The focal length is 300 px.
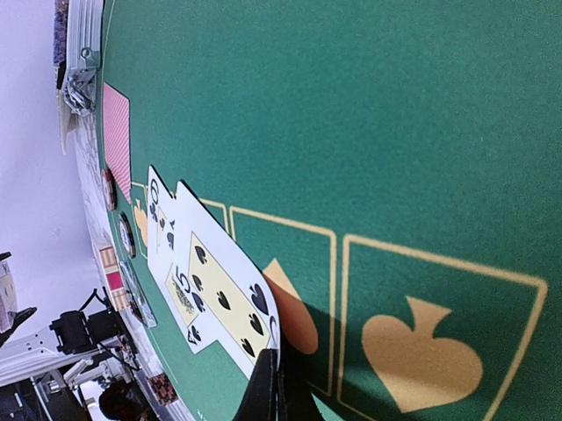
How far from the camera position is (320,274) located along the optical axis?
73 mm

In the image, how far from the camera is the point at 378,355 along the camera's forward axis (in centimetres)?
6.3

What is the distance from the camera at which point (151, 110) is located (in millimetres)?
136

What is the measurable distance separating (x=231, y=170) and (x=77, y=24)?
0.237 metres

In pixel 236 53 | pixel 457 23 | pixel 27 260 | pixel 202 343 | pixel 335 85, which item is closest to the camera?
pixel 457 23

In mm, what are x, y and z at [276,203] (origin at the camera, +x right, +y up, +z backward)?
(1, 1, -80)

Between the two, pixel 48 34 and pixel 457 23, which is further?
pixel 48 34

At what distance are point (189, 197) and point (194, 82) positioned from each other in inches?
1.81

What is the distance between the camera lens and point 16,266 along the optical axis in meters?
0.560

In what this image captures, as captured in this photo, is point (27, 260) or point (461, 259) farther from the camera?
point (27, 260)

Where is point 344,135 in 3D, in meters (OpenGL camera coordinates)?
(0.014, 0.015, -0.059)

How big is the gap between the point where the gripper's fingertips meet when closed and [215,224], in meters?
0.053

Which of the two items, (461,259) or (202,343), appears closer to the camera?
(461,259)

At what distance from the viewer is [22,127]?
49.2 cm

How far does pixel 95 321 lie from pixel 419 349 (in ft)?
2.212

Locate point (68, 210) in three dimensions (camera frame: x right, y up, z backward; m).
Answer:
(-0.505, -0.005, -0.629)

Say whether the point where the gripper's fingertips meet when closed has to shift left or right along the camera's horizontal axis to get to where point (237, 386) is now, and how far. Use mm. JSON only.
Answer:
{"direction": "left", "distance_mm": 19}

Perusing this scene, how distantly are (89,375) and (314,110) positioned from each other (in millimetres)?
1643

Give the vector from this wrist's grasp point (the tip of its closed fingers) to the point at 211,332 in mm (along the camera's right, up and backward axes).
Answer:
(-32, -10, -45)

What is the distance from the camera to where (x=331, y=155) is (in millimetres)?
63

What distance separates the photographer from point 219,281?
115 millimetres

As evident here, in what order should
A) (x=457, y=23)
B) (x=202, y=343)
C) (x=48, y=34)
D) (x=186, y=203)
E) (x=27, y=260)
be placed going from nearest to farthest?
1. (x=457, y=23)
2. (x=186, y=203)
3. (x=202, y=343)
4. (x=48, y=34)
5. (x=27, y=260)

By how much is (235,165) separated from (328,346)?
0.059 metres

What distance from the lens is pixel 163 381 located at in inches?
11.92

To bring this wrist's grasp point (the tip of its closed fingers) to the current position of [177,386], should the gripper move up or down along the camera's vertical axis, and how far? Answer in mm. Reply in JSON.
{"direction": "down", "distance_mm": 128}

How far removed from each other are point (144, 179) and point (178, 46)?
3.42 inches

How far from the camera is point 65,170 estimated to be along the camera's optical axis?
595 millimetres
